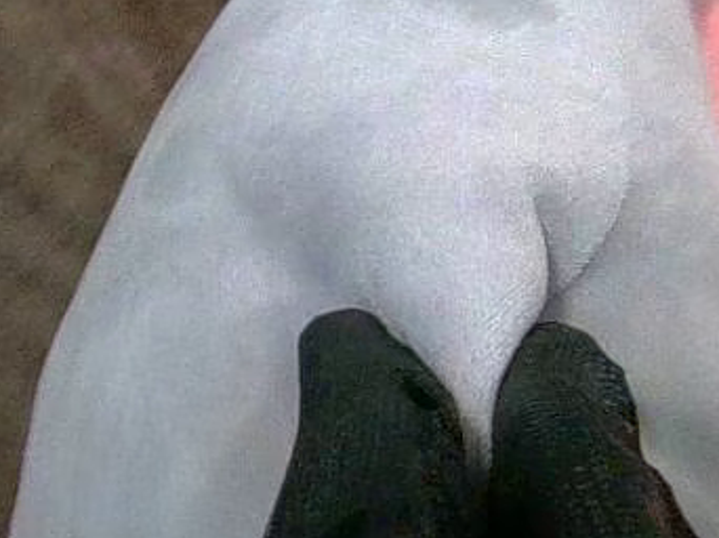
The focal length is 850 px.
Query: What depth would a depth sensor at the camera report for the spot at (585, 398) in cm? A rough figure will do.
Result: 7
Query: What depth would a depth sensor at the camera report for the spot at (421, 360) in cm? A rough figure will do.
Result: 8
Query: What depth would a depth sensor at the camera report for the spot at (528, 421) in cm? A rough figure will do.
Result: 7
